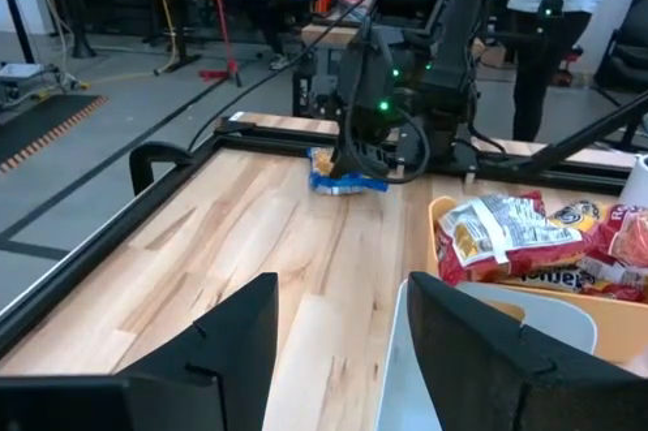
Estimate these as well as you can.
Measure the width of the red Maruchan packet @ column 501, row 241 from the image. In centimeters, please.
Approximately 9.8 cm
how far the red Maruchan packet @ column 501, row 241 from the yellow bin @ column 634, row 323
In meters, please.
Approximately 0.130 m
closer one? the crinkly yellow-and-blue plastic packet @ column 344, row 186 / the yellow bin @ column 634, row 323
The yellow bin
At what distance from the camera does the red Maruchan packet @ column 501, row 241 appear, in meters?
Approximately 0.334 m
